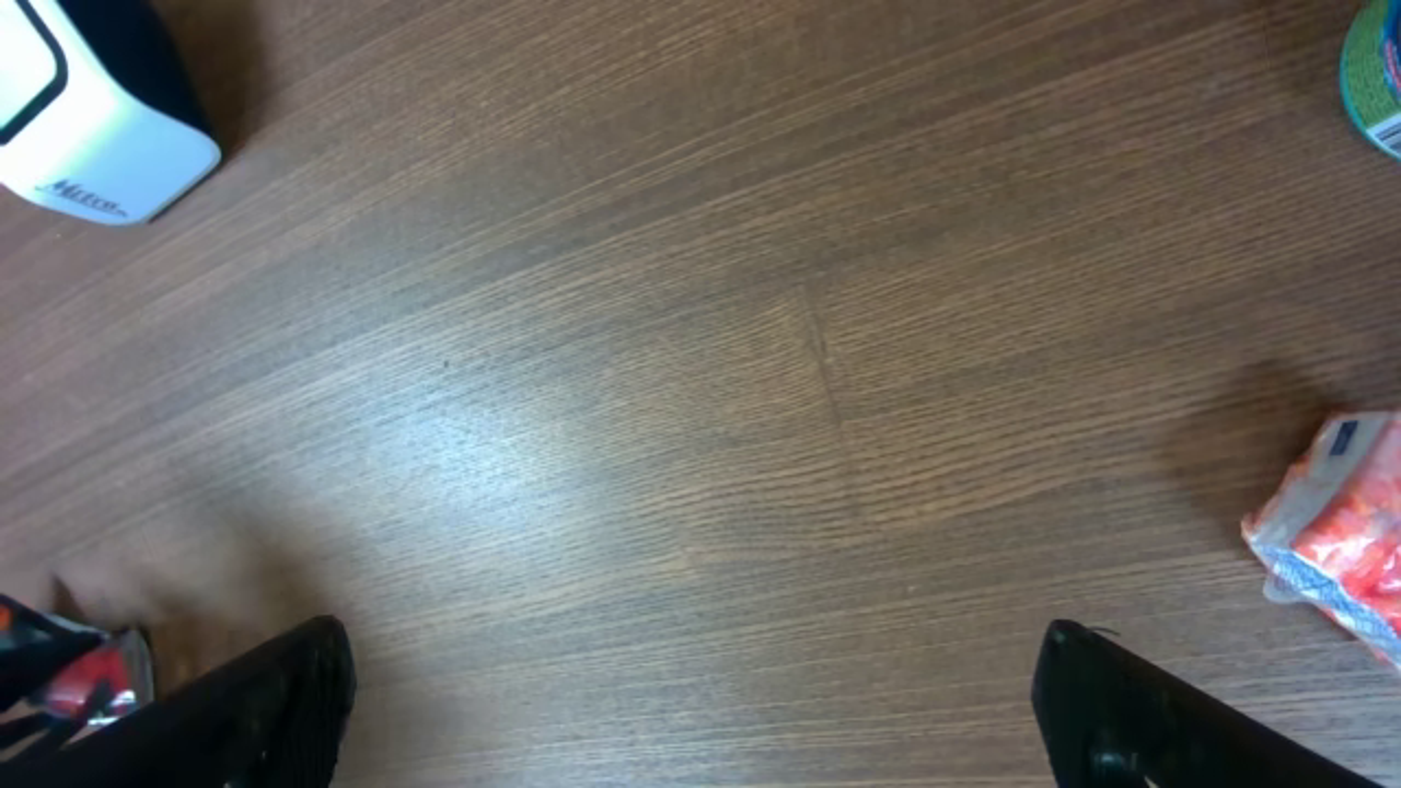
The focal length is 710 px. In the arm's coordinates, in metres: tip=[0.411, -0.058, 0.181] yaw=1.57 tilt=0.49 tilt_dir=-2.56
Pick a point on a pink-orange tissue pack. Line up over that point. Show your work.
Pink-orange tissue pack: at (1325, 528)
Going straight down, the gripper lands at: (832, 470)
Gap right in the image: about 0.143 m
Gap up in the image: about -0.005 m
Image right, in the arm's axes = (cos(yaw), sin(yaw)) = (cos(1.57), sin(1.57)) = (0.001, 1.000)
Image up, in the arm's axes = (-sin(yaw), cos(yaw)) = (-1.000, 0.001)
Move = gap right * image right + gap up * image up = 0.143 * (0.001, 1.000) + (-0.005) * (-1.000, 0.001) = (0.005, 0.143) m
New position = tip + move = (0.411, -0.058) + (0.005, 0.143) = (0.416, 0.085) m
Length of the move = sqrt(0.005^2 + 0.143^2) = 0.143 m
Lined up before the move (within 0.02 m)? 0.143 >= 0.02, so no
